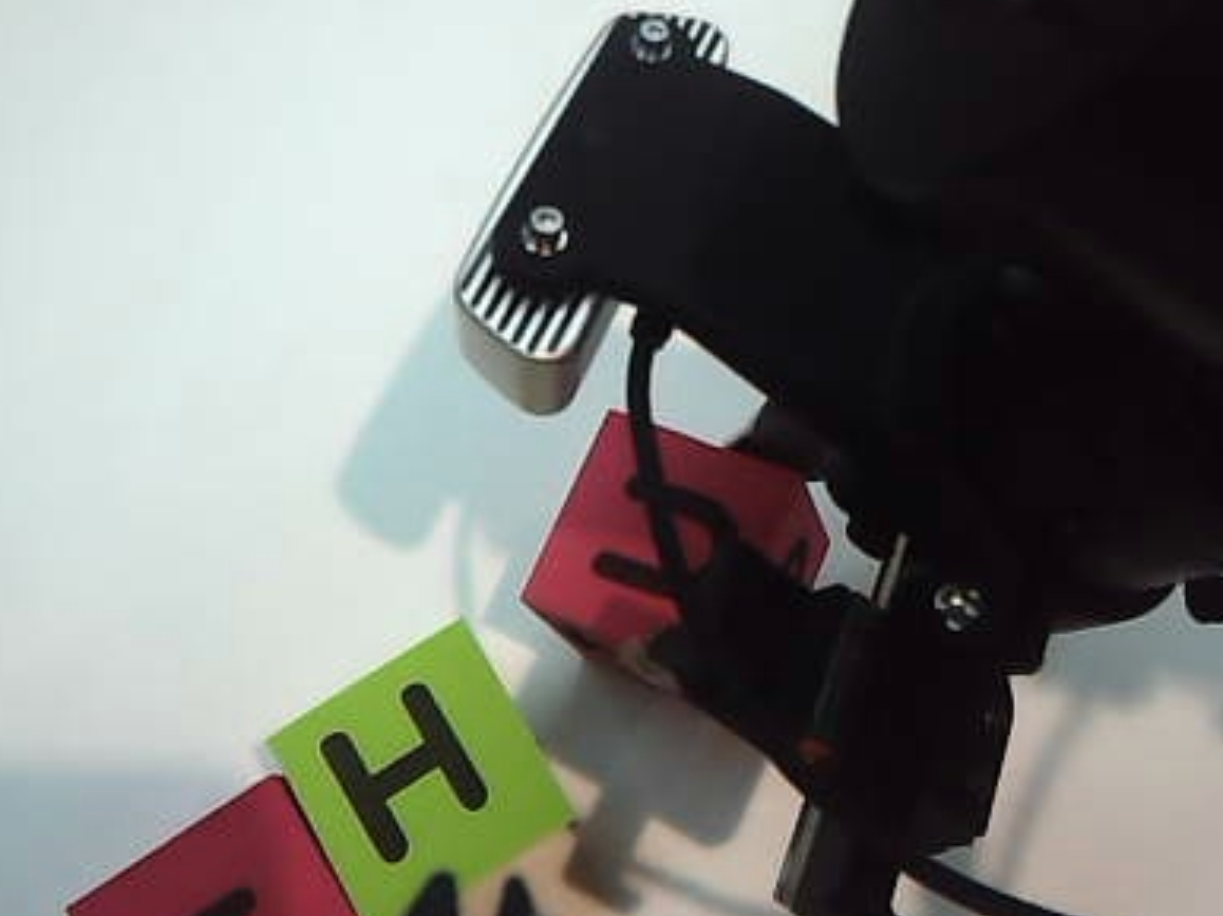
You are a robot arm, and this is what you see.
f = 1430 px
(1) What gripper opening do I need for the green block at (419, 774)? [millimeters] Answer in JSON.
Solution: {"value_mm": 50}
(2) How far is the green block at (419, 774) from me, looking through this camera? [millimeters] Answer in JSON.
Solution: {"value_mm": 319}
